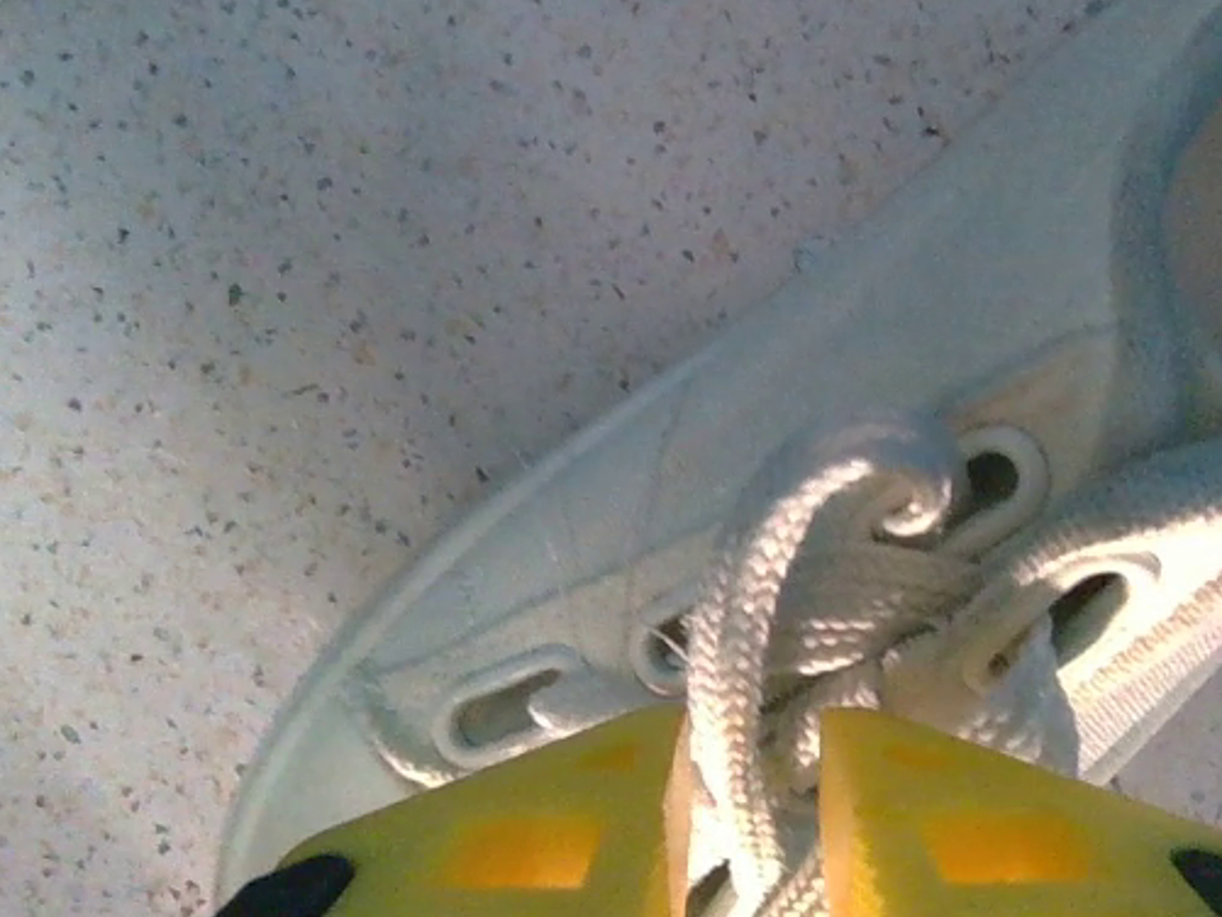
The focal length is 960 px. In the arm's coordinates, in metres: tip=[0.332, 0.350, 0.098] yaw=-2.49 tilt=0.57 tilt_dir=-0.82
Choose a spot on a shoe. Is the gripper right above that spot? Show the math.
Shoe: pixel (1184, 315)
Going straight down, the gripper lands at: (758, 738)
Error right in the picture: about 0.045 m
Error up in the picture: about 0.042 m
Picture right, in the arm's axes = (cos(yaw), sin(yaw)) = (cos(-2.49), sin(-2.49)) = (-0.795, -0.606)
Picture up, in the arm's axes = (-sin(yaw), cos(yaw)) = (0.606, -0.795)
Move = error right * picture right + error up * picture up = 0.045 * (-0.795, -0.606) + 0.042 * (0.606, -0.795) = (-0.010, -0.061) m
Target = tip + move = (0.332, 0.350) + (-0.010, -0.061) = (0.322, 0.289) m
Distance to move = sqrt((-0.010)^2 + (-0.061)^2) = 0.062 m
Lined up (within 0.02 m)? 0.062 >= 0.02, so no
